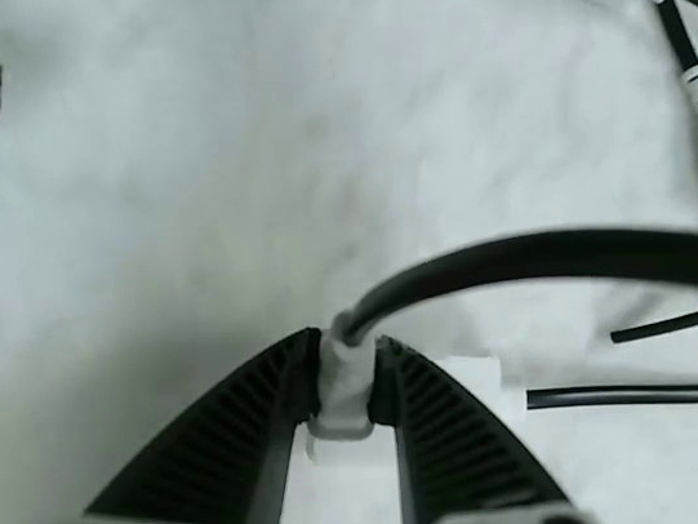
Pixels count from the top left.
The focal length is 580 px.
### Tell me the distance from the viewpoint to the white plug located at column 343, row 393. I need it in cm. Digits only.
12.5

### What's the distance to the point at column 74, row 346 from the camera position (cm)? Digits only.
17.2

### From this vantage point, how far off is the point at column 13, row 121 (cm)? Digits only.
18.5

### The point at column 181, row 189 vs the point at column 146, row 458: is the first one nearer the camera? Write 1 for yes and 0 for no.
0

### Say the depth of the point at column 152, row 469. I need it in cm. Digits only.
9.1

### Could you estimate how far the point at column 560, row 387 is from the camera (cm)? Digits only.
16.6

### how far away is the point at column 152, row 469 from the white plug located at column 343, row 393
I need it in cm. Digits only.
4.5

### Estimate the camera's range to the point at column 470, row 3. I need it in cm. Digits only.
18.7

